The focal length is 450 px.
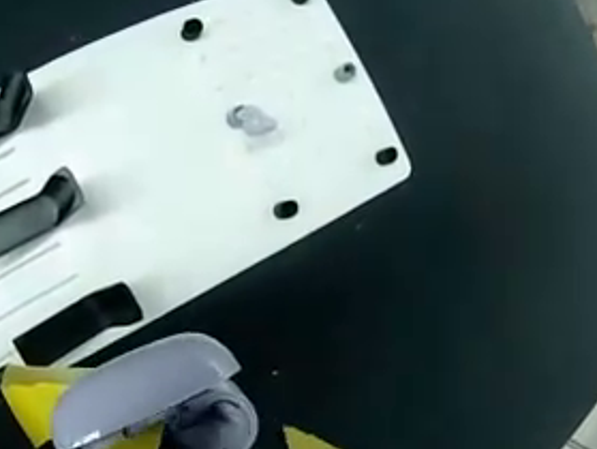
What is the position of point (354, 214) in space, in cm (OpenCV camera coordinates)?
(3.6, -0.6, 29.3)

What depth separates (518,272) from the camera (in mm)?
358

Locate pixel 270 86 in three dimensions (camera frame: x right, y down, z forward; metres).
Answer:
(-0.015, -0.084, 0.267)

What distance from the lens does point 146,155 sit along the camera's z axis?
237mm

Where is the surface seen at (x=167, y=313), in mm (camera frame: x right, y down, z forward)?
(-73, 50, 244)

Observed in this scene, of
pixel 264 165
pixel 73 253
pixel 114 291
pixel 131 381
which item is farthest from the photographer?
pixel 264 165

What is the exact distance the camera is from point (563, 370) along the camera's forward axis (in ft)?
1.28

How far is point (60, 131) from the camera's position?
219 mm

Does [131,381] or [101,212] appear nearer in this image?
[131,381]

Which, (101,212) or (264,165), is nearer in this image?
(101,212)

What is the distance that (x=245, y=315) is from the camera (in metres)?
0.26

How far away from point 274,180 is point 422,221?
0.381ft

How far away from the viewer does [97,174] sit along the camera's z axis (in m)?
0.23

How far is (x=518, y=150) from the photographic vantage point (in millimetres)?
362

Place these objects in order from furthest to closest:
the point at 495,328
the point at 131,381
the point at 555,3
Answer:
1. the point at 555,3
2. the point at 495,328
3. the point at 131,381

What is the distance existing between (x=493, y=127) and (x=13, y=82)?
0.34 m

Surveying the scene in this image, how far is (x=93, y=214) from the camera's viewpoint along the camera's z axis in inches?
8.83

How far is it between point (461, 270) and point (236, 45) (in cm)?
22.6

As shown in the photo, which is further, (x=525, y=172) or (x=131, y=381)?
(x=525, y=172)

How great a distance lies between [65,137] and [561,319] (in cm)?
44.4

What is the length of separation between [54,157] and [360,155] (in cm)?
18.5

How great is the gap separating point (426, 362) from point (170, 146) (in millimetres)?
234

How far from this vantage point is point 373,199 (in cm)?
29.9
